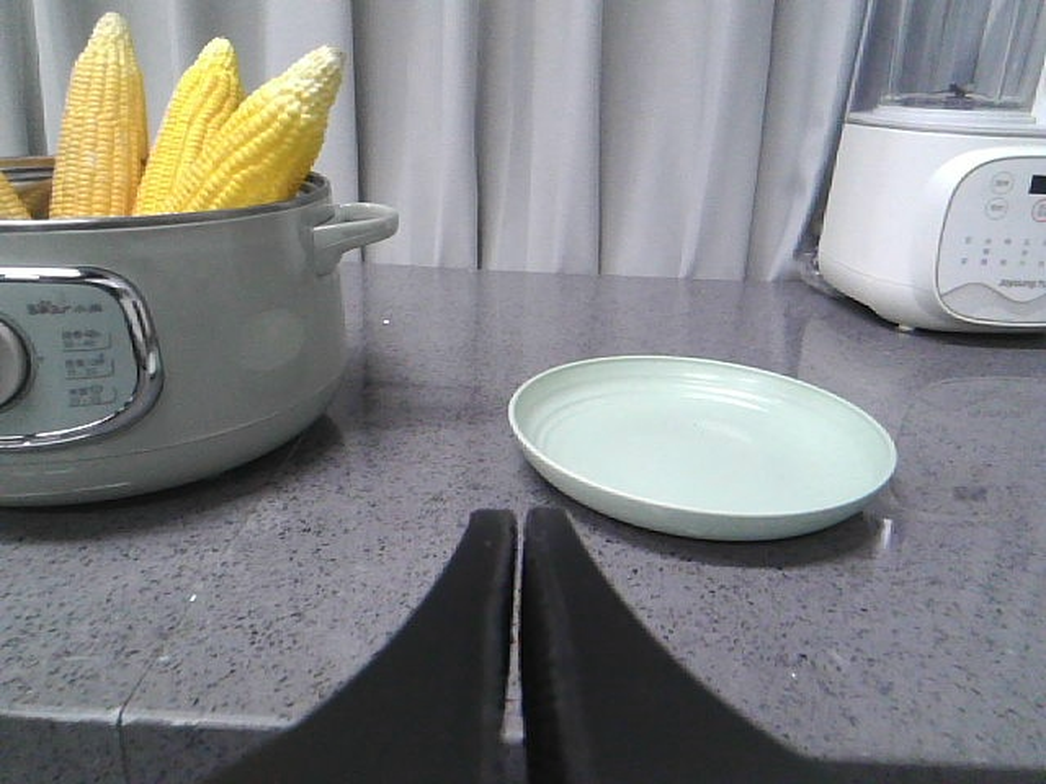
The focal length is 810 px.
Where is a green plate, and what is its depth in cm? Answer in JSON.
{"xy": [677, 445], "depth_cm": 44.1}
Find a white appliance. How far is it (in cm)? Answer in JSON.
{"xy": [935, 213], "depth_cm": 62.3}
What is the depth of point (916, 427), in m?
0.499
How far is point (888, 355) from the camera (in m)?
0.631
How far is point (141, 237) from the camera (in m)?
0.325
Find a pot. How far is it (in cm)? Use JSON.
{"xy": [172, 343], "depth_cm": 33.8}
